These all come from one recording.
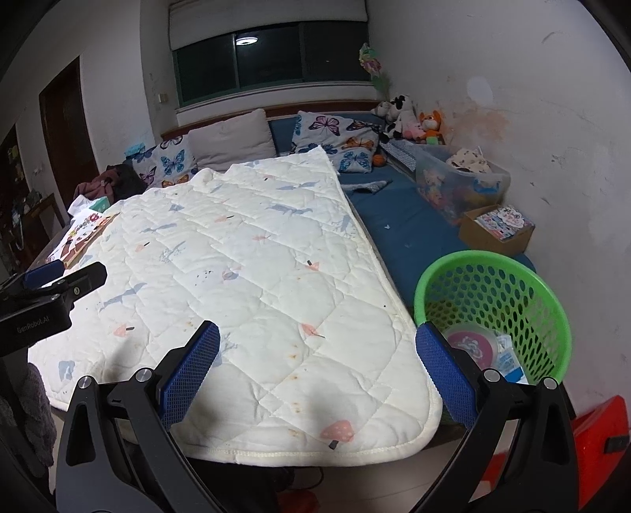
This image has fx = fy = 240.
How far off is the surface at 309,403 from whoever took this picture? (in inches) about 6.7 inches
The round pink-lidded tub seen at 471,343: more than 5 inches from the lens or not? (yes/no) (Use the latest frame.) yes
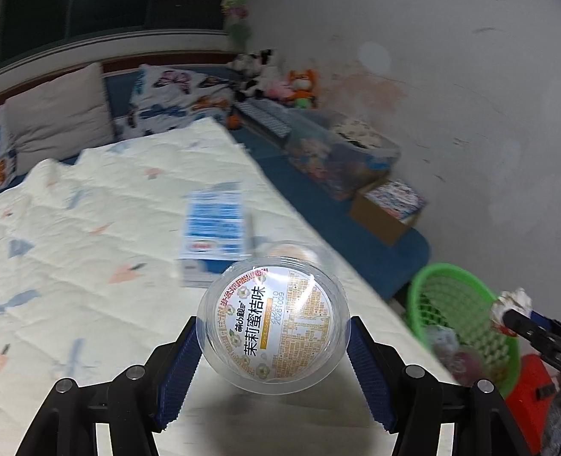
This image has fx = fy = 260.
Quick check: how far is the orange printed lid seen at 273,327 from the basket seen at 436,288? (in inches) about 17.7 inches
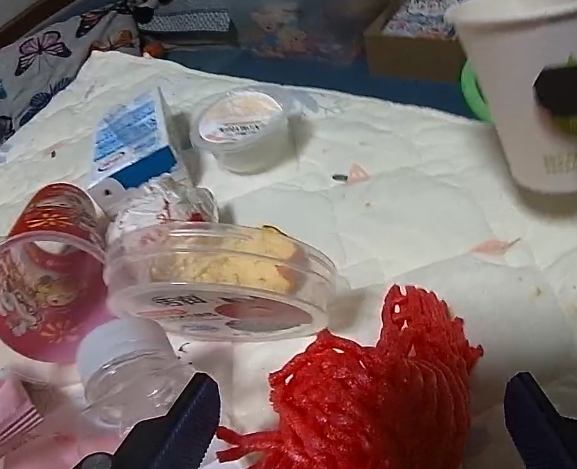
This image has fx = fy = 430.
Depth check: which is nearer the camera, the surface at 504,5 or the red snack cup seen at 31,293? the surface at 504,5
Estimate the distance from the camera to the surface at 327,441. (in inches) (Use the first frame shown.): about 5.6 inches
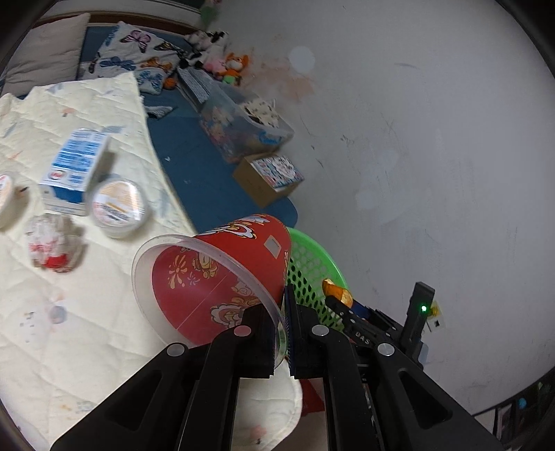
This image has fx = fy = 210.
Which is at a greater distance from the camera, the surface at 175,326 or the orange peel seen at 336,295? the orange peel seen at 336,295
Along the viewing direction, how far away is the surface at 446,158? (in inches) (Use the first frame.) about 39.6 inches
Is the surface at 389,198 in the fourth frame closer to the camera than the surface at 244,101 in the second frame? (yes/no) yes
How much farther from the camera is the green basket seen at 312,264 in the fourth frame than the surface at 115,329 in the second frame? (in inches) 12.1 inches
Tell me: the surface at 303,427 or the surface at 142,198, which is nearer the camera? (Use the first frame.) the surface at 303,427
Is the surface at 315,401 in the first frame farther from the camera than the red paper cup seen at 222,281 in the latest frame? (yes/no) yes
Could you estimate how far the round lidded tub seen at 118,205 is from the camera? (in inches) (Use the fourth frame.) about 6.8 inches
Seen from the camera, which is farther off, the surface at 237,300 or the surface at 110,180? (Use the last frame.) the surface at 110,180
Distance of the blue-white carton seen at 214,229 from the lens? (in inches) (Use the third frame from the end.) about 9.8 inches
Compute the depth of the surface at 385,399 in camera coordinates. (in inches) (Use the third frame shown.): about 4.1 inches
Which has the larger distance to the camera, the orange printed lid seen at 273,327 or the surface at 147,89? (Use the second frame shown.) the surface at 147,89
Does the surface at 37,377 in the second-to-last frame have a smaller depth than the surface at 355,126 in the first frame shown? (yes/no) yes
